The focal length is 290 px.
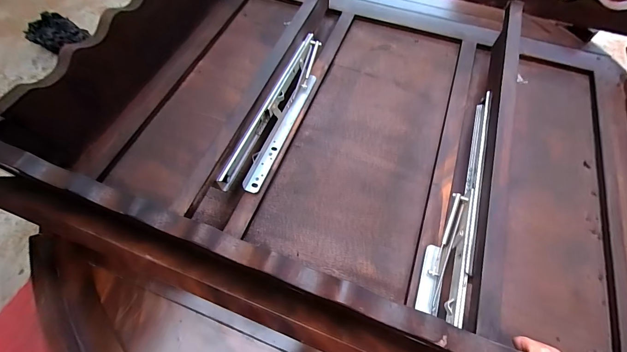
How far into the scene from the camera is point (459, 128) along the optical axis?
697 millimetres

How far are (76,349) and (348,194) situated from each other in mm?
541

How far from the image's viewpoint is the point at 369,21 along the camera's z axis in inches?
35.52

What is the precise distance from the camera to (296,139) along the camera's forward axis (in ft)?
2.307

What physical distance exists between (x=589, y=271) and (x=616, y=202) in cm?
16.8

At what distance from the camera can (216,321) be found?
49.8cm

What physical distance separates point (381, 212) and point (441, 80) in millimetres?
420

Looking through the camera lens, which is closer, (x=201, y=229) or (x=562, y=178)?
(x=201, y=229)

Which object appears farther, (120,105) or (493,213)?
(120,105)

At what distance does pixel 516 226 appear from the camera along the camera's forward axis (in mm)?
607

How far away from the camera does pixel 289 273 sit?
39.1 cm

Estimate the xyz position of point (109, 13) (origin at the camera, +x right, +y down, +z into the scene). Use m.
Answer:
(-0.447, -0.357, 0.635)

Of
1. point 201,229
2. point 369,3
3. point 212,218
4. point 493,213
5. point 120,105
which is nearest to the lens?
point 201,229

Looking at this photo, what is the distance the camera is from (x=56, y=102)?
1.841 ft

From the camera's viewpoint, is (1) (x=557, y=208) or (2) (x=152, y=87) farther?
(2) (x=152, y=87)

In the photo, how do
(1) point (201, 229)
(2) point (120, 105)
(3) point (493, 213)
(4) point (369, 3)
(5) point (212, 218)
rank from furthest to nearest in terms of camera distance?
1. (4) point (369, 3)
2. (2) point (120, 105)
3. (5) point (212, 218)
4. (3) point (493, 213)
5. (1) point (201, 229)

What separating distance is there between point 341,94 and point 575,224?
594mm

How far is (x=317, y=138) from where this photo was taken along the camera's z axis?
70.4 centimetres

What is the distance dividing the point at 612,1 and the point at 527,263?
2.155 feet

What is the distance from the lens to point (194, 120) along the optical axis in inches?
27.46

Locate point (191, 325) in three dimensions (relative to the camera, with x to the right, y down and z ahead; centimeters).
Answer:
(-21.1, 25.8, 49.9)

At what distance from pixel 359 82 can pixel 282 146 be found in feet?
0.976

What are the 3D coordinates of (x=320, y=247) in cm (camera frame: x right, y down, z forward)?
(1.4, 14.4, 58.4)
